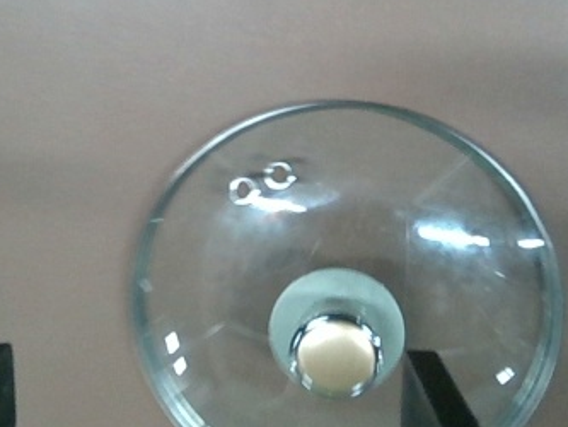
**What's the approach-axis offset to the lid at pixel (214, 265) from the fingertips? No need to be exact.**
9 in

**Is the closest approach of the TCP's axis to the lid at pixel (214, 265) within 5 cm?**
yes

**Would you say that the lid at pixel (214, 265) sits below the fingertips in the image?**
no

